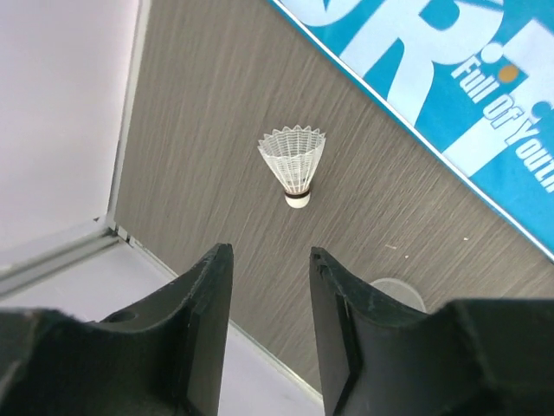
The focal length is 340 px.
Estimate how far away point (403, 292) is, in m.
0.35
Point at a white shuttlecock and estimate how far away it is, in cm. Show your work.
Pixel: (291, 152)
Opposite edges: (262, 156), (314, 170)
Size in pixels = √((314 - 262)² + (170 - 156)²) = 54 px
Actual size ≈ 5.3 cm
Depth = focal length × actual size / size in pixels = 340 × 5.3 / 54 = 33.4 cm
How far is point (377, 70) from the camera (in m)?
0.27
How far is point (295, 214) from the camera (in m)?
0.38
